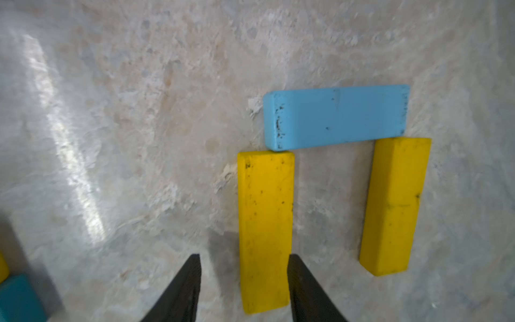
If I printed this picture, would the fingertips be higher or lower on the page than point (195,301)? In the picture, the fingertips appear higher than point (195,301).
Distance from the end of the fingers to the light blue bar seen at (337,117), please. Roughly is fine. The gap is 0.09 metres.
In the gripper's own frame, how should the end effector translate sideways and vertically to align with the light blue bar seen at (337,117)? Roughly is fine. Go 0.05 metres right and 0.06 metres up.
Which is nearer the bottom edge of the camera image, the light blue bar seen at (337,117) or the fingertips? The fingertips are nearer the bottom of the camera image than the light blue bar seen at (337,117).
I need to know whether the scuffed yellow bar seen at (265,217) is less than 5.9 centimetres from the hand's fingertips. Yes
